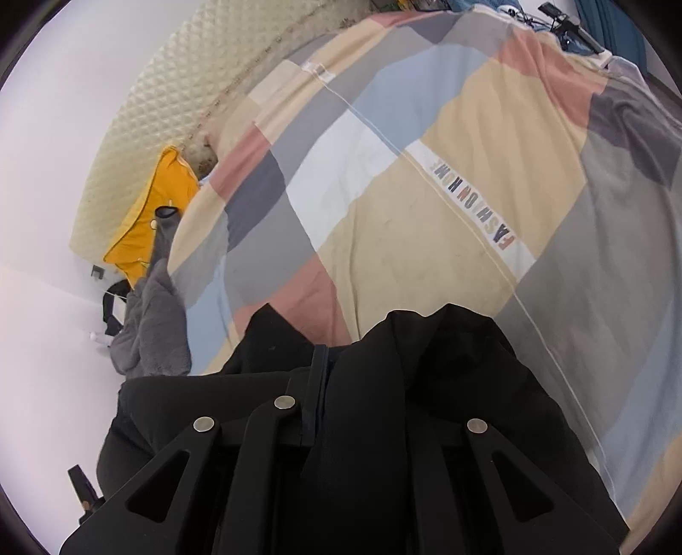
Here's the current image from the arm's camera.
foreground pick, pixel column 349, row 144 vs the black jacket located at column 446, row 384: the black jacket located at column 446, row 384
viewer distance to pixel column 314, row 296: 34 cm
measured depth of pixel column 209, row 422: 7 cm
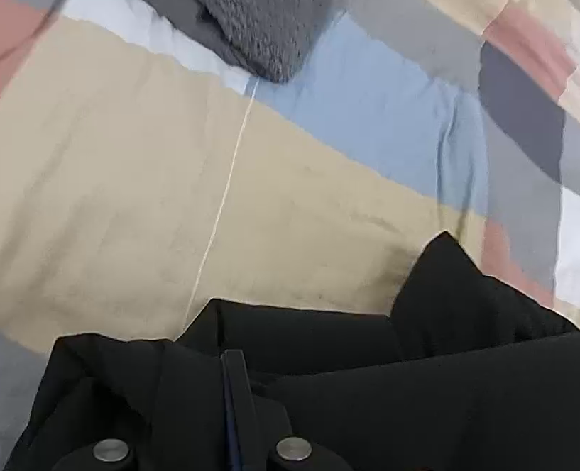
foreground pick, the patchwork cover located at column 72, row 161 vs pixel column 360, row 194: the patchwork cover located at column 72, row 161
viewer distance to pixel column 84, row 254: 23 cm
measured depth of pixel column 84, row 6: 29 cm
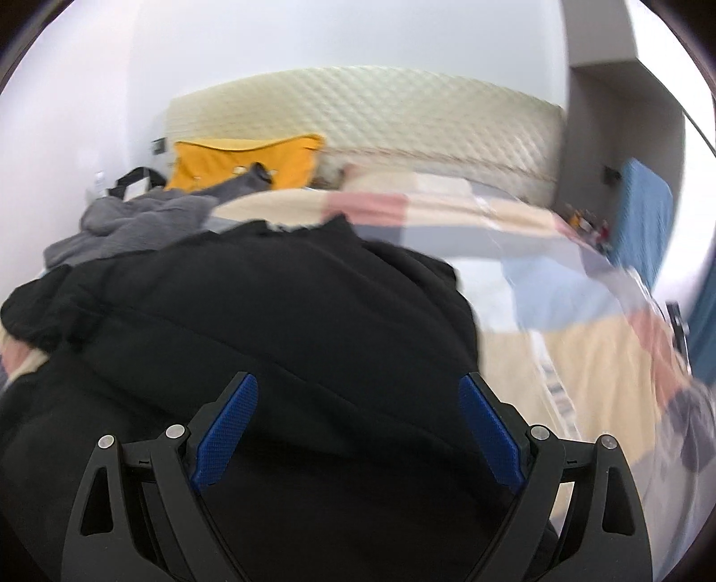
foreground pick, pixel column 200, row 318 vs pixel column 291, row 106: pixel column 200, row 318
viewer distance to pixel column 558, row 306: 35 cm
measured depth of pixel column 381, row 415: 13 cm
